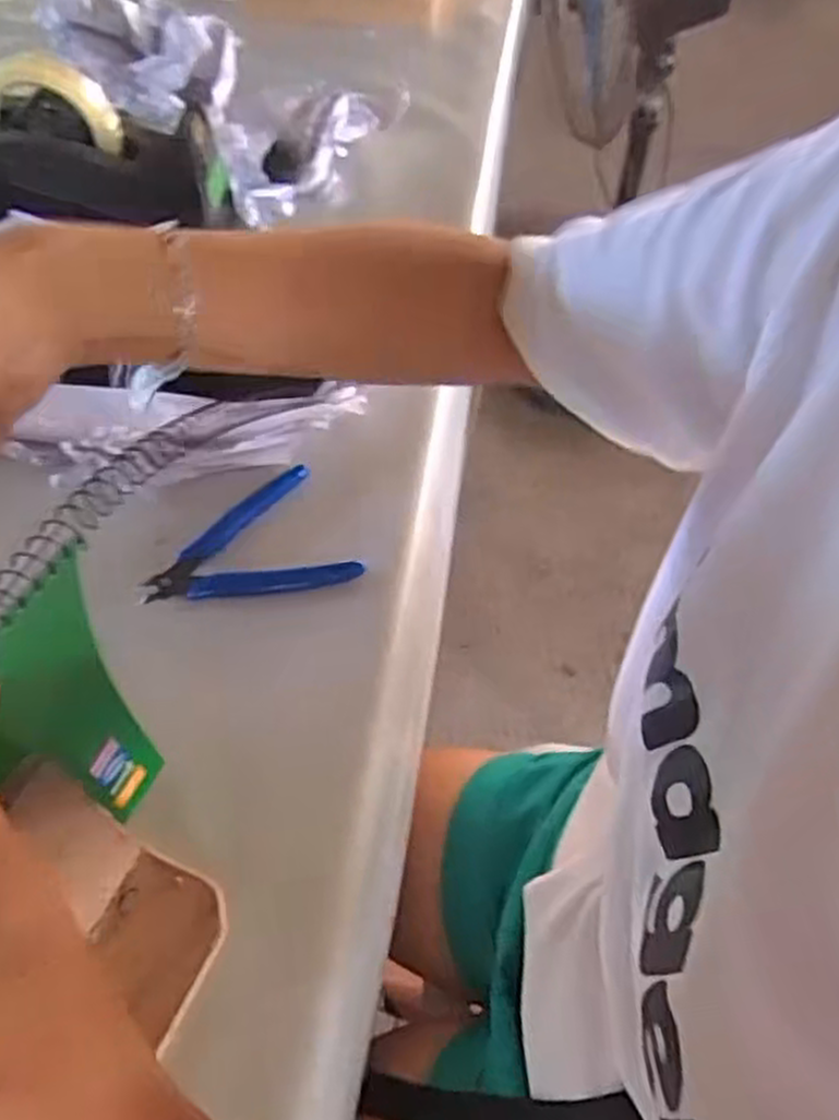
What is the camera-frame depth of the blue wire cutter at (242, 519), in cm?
49.5
